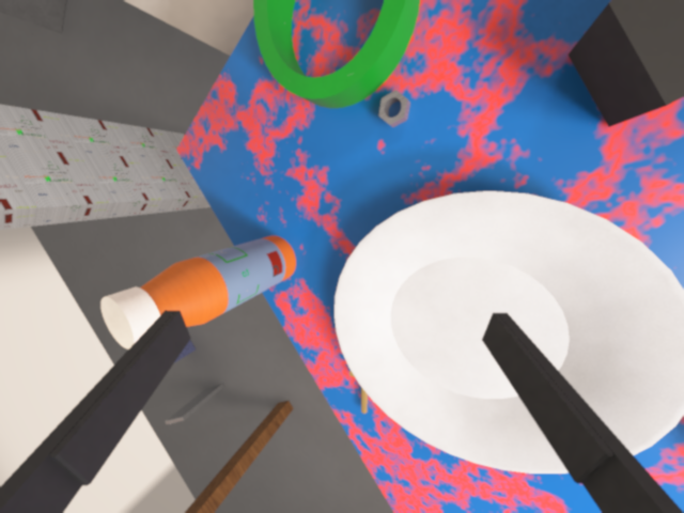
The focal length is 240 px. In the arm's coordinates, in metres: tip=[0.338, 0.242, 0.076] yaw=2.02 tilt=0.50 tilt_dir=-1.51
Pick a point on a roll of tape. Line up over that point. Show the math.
Roll of tape: at (352, 76)
Going straight down, the gripper lands at: (403, 252)
Error right in the picture ≈ -0.035 m
Error up in the picture ≈ 0.101 m
Picture right, in the arm's axes = (cos(yaw), sin(yaw)) = (cos(2.02), sin(2.02)) = (-0.434, 0.901)
Picture up, in the arm's axes = (-sin(yaw), cos(yaw)) = (-0.901, -0.434)
Move = error right · picture right + error up · picture up = -0.035 · (-0.434, 0.901) + 0.101 · (-0.901, -0.434) = (-0.076, -0.075) m
Target = tip + move = (0.338, 0.242) + (-0.076, -0.075) = (0.262, 0.167) m
Length of the move = √((-0.076)² + (-0.075)²) = 0.107 m
Lined up before moving (within 0.02 m)? 0.107 ≥ 0.02, so no
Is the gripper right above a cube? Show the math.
Cube: at (633, 58)
Going straight down, the gripper lands at: (403, 252)
Error right in the picture ≈ 0.077 m
Error up in the picture ≈ 0.088 m
Picture right, in the arm's axes = (cos(yaw), sin(yaw)) = (cos(2.02), sin(2.02)) = (-0.434, 0.901)
Picture up, in the arm's axes = (-sin(yaw), cos(yaw)) = (-0.901, -0.434)
Move = error right · picture right + error up · picture up = 0.077 · (-0.434, 0.901) + 0.088 · (-0.901, -0.434) = (-0.113, 0.031) m
Target = tip + move = (0.338, 0.242) + (-0.113, 0.031) = (0.225, 0.273) m
Length of the move = √((-0.113)² + 0.031²) = 0.117 m
Lined up (within 0.02 m)? 0.117 ≥ 0.02, so no
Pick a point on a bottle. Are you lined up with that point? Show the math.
Bottle: at (200, 286)
Going straight down, the gripper lands at: (403, 252)
Error right in the picture ≈ -0.102 m
Error up in the picture ≈ -0.016 m
Picture right, in the arm's axes = (cos(yaw), sin(yaw)) = (cos(2.02), sin(2.02)) = (-0.434, 0.901)
Picture up, in the arm's axes = (-sin(yaw), cos(yaw)) = (-0.901, -0.434)
Move = error right · picture right + error up · picture up = -0.102 · (-0.434, 0.901) + (-0.016) · (-0.901, -0.434) = (0.059, -0.085) m
Target = tip + move = (0.338, 0.242) + (0.059, -0.085) = (0.397, 0.157) m
Length of the move = √(0.059² + (-0.085)²) = 0.103 m
Lined up (within 0.02 m)? 0.103 ≥ 0.02, so no
